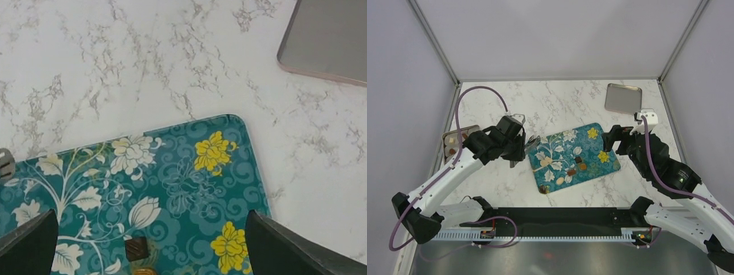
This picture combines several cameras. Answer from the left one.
**Is the teal tray at (192,193) beyond where the jaws end up after a 20 inches advance along their pointing direction?
A: Yes
B: No**
B

**How far left or right should I steer the arm to line up with the teal tray at (192,193)?
A: right by 2.1 inches
B: left by 2.1 inches**
A

